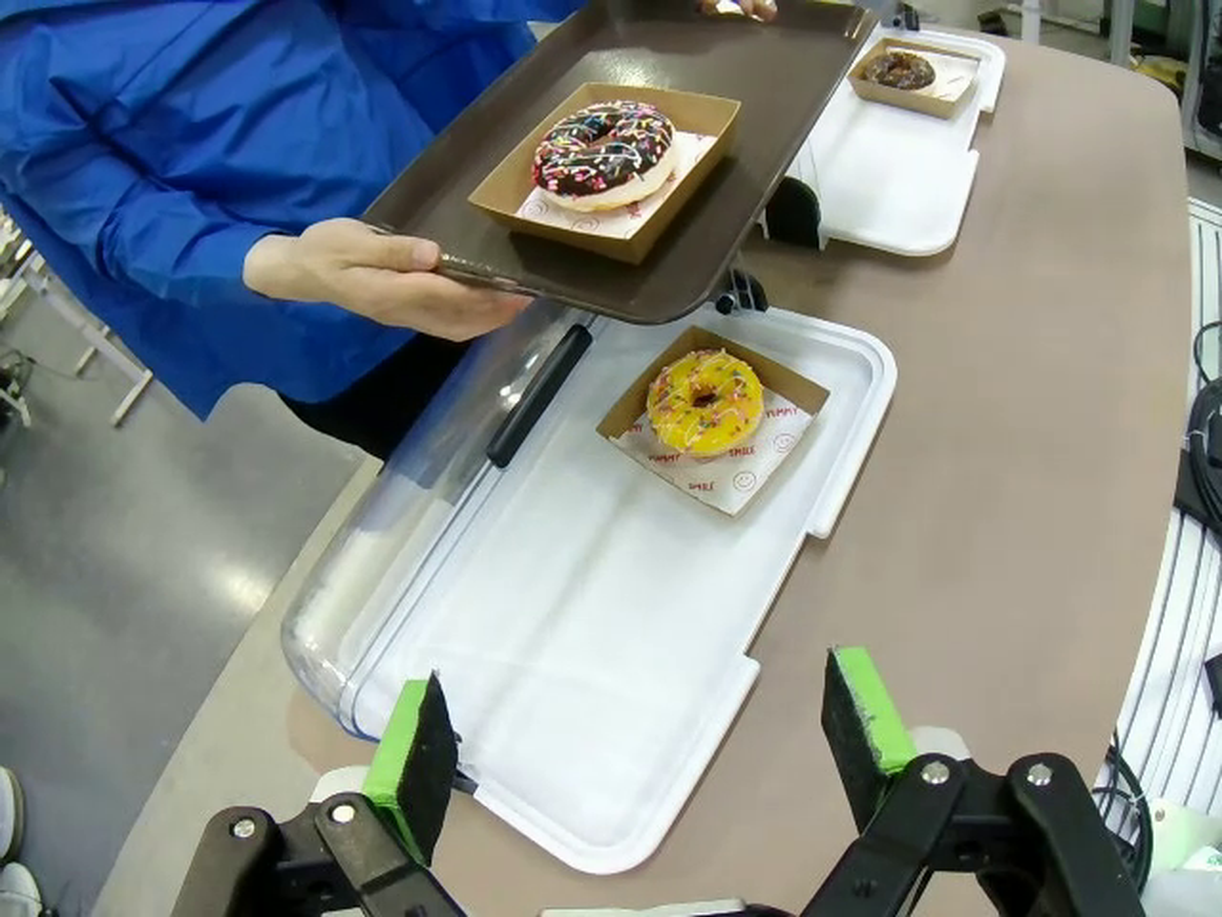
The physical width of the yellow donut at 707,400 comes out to 9.1 cm.
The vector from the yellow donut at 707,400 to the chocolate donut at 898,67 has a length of 54.0 cm.
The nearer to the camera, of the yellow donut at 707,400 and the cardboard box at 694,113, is the cardboard box.
